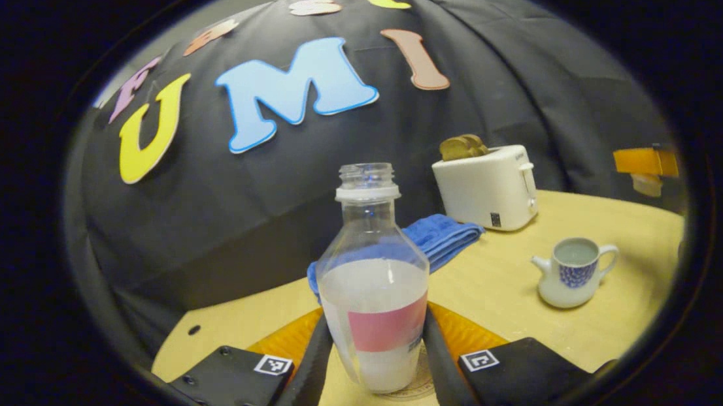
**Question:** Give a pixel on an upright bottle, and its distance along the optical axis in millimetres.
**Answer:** 373,289, 86 mm

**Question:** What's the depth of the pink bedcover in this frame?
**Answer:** not visible

